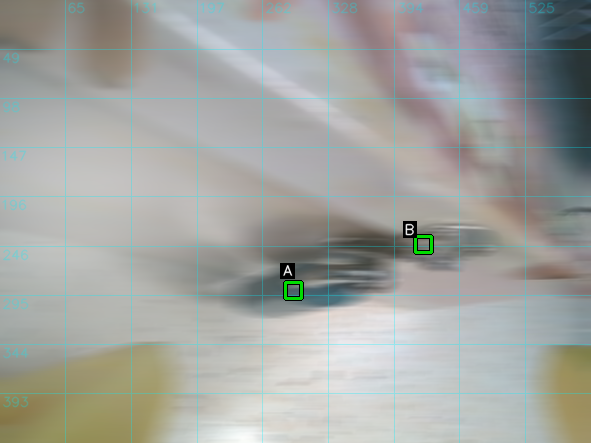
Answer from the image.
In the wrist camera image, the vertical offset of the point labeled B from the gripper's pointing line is 3 cm up.
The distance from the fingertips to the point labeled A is 2 cm.
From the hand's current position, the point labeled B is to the right.
